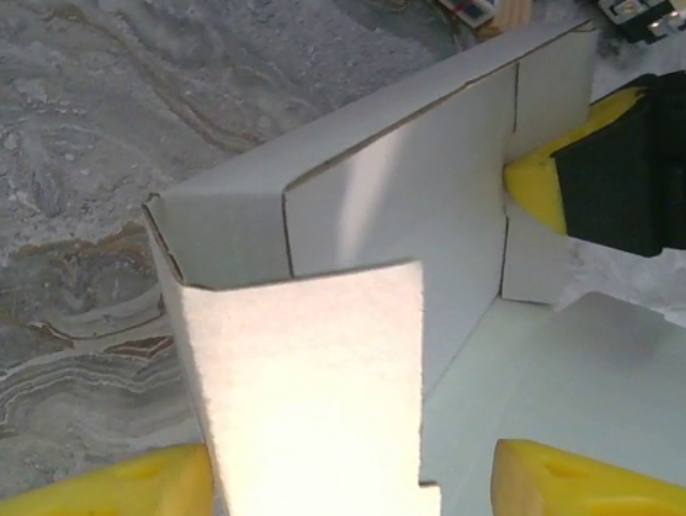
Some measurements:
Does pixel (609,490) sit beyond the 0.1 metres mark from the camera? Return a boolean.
False
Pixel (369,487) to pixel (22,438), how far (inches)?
Around 5.5 inches.
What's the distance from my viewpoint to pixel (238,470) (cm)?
Around 8.1 centimetres.
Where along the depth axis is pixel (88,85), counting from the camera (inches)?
Around 8.1 inches.
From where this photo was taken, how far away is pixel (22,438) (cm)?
Around 17.6 centimetres.
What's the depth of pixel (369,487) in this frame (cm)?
Around 8.6 centimetres.
